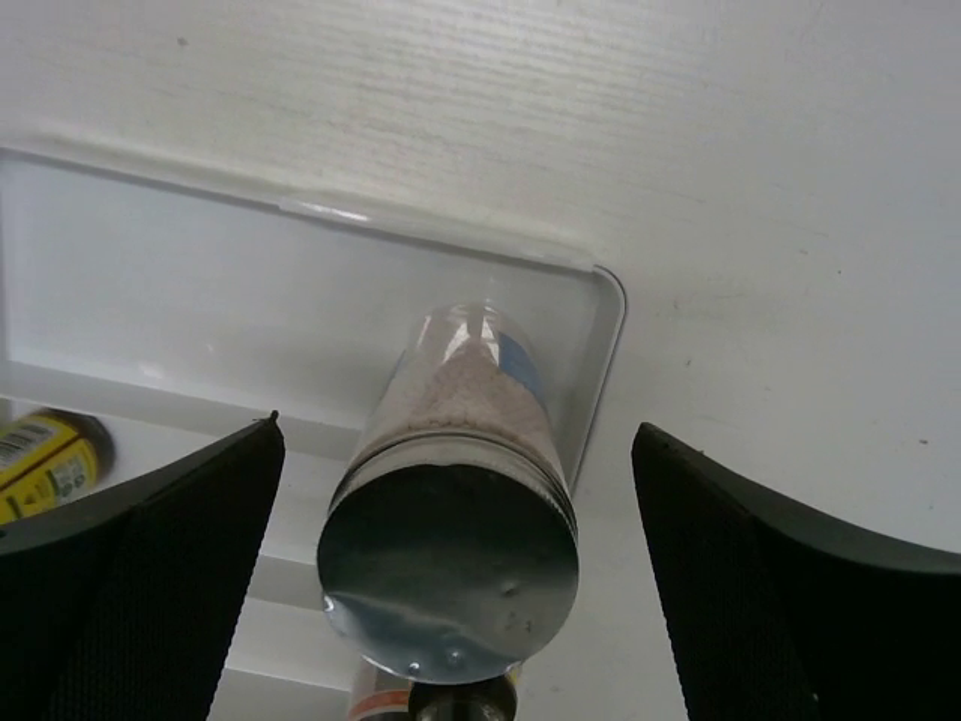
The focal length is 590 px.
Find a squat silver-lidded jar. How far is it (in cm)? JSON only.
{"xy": [448, 544], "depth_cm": 12.1}
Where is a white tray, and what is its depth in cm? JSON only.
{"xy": [182, 308], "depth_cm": 25.9}
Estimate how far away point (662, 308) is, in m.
0.263
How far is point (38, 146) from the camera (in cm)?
23.6
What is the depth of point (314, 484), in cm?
28.7
